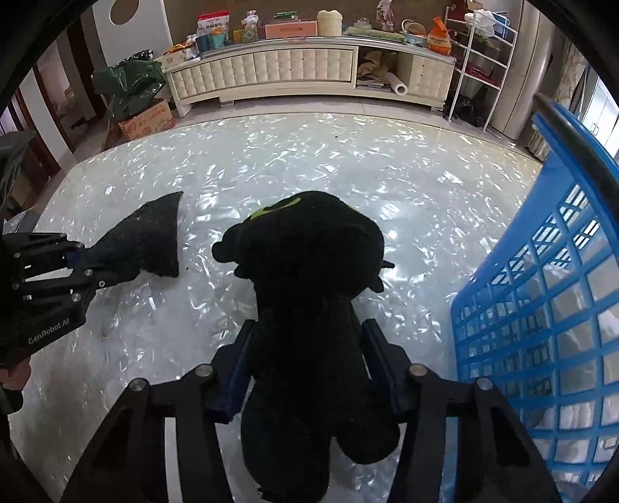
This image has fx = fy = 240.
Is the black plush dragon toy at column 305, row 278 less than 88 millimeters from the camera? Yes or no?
no
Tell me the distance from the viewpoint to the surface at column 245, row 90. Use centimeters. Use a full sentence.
Measured from the camera, the surface at column 245, row 90 is 108.2 centimeters away.
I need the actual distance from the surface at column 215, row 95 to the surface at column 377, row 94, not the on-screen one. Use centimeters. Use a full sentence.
The actual distance between the surface at column 215, row 95 and the surface at column 377, row 94 is close to 97.0 centimeters.
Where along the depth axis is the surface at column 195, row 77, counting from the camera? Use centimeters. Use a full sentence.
The estimated depth of the surface at column 195, row 77 from the camera is 96.0 centimeters.
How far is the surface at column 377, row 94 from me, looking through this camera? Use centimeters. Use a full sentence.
Along the camera's viewing axis, the surface at column 377, row 94 is 107.8 centimeters out.
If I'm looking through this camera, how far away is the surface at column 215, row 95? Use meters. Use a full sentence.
The surface at column 215, row 95 is at a depth of 1.098 meters.
